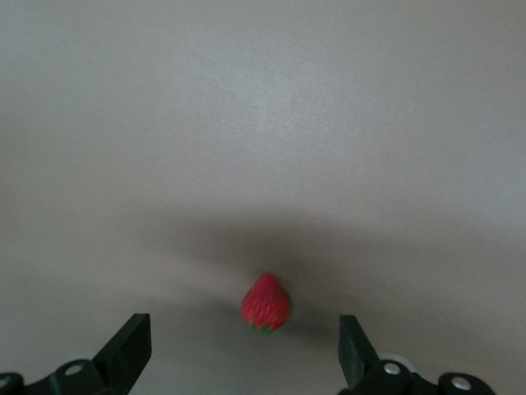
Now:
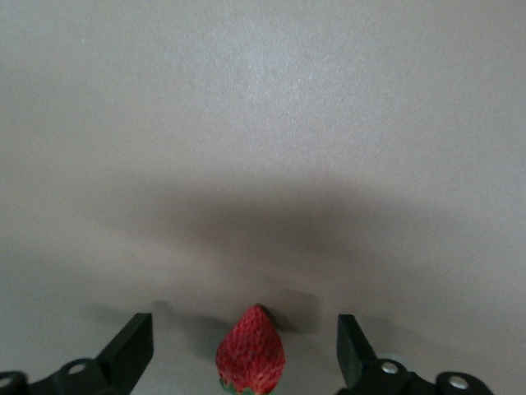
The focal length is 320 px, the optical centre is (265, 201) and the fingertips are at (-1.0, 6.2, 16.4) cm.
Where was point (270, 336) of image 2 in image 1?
[278, 291]
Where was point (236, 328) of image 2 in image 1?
[253, 287]
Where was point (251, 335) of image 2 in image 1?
[264, 290]
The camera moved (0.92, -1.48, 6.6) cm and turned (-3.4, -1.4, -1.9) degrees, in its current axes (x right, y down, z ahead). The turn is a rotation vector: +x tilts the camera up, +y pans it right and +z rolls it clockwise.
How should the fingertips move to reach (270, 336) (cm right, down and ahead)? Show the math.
In image 1: (278, 291)
Lens distortion: small
With the camera's turn undone = (278, 291) rotated by (3.4, 1.4, 1.9) degrees = (283, 271)
Parallax in y = 271 - 336 = -65 px
Pixels from centre = 271 - 201 = 70 px
Depth = (focal length × move down - pixels from centre × move ahead) / parallax = (320 × (-1.48) - 70 × 6.6) / (-65) = (-473.6 - 462) / (-65) = -935.6 / (-65) = 14.4 cm
Right of the camera = (x - centre x) × depth / focal length = (270 - 265) × 14.4 / 320 = 0.2 cm
Down from the camera = (y - centre y) × depth / focal length = (336 - 201) × 14.4 / 320 = 6.1 cm
Offset = (right, down, depth) - fingertips = (0.2, 6.1, 14.4) - (-1.0, 6.2, 16.4) = (1.2, -0.1, -2.0) cm
Between the fingers? yes
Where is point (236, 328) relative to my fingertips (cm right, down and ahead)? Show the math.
In image 1: (253, 287)
Lens distortion: small
With the camera's turn undone = (253, 287) rotated by (3.4, 1.4, 1.9) degrees = (258, 267)
Parallax in y = 267 - 328 = -61 px
Pixels from centre = 267 - 201 = 66 px
Depth = (focal length × move down - pixels from centre × move ahead) / parallax = (320 × (-1.48) - 66 × 6.6) / (-61) = (-473.6 - 435.6) / (-61) = -909.2 / (-61) = 14.9 cm
Right of the camera = (x - centre x) × depth / focal length = (236 - 265) × 14.9 / 320 = -1.4 cm
Down from the camera = (y - centre y) × depth / focal length = (328 - 201) × 14.9 / 320 = 5.9 cm
Offset = (right, down, depth) - fingertips = (-1.4, 5.9, 14.9) - (-1.0, 6.2, 16.4) = (-0.4, -0.3, -1.5) cm
Between the fingers? yes
